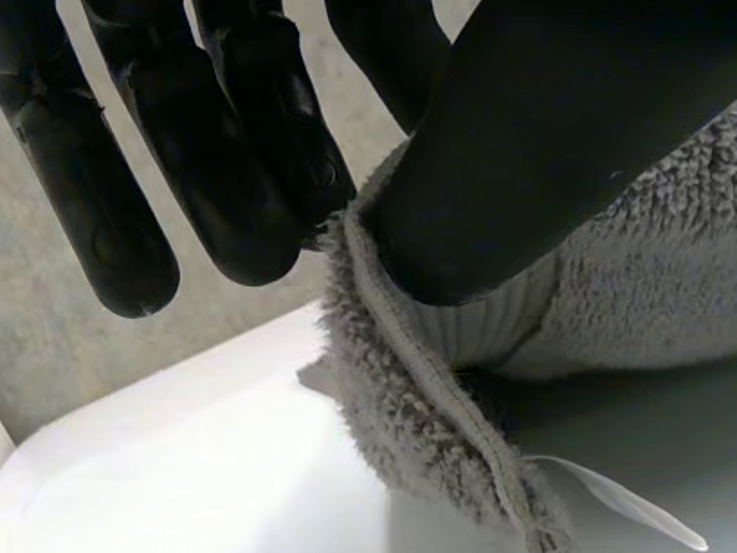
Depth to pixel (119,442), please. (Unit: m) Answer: 0.574
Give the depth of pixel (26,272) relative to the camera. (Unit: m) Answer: 0.623
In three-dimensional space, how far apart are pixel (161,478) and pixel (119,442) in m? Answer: 0.113
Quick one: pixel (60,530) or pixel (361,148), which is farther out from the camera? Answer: pixel (361,148)
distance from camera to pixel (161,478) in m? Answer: 0.480
